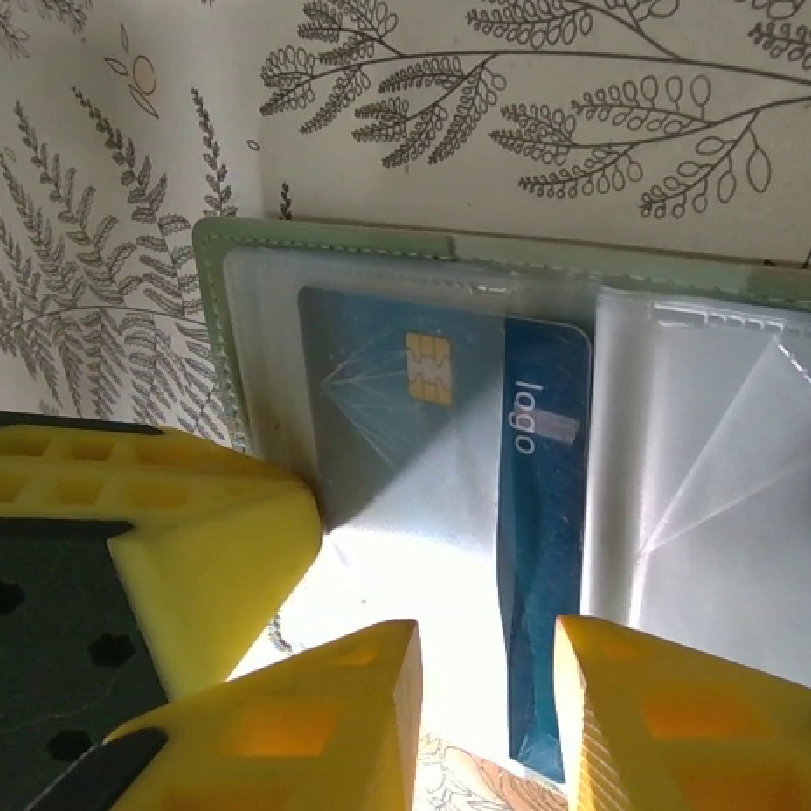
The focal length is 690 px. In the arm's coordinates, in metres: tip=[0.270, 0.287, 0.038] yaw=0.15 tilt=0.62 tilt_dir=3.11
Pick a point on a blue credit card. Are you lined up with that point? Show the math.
Blue credit card: pixel (542, 514)
Going straight down, the gripper lands at: (555, 584)
Error right in the picture ≈ -0.002 m
Error up in the picture ≈ 0.012 m
Picture right, in the arm's axes = (cos(yaw), sin(yaw)) = (cos(0.15), sin(0.15)) = (0.989, 0.149)
Picture up, in the arm's axes = (-sin(yaw), cos(yaw)) = (-0.149, 0.989)
Move = error right × picture right + error up × picture up = -0.002 × (0.989, 0.149) + 0.012 × (-0.149, 0.989) = (-0.004, 0.012) m
Goal = tip + move = (0.270, 0.287) + (-0.004, 0.012) = (0.266, 0.299) m
Distance to move = √((-0.004)² + 0.012²) = 0.013 m
Lined up (within 0.02 m)? 0.013 < 0.02, so yes
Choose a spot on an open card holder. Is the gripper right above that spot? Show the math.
Open card holder: pixel (217, 278)
Going straight down, the gripper lands at: (555, 584)
Error right in the picture ≈ -0.079 m
Error up in the picture ≈ 0.041 m
Picture right, in the arm's axes = (cos(yaw), sin(yaw)) = (cos(0.15), sin(0.15)) = (0.989, 0.149)
Picture up, in the arm's axes = (-sin(yaw), cos(yaw)) = (-0.149, 0.989)
Move = error right × picture right + error up × picture up = -0.079 × (0.989, 0.149) + 0.041 × (-0.149, 0.989) = (-0.084, 0.029) m
Goal = tip + move = (0.270, 0.287) + (-0.084, 0.029) = (0.186, 0.316) m
Distance to move = √((-0.084)² + 0.029²) = 0.089 m
Lined up (within 0.02 m)? 0.089 ≥ 0.02, so no
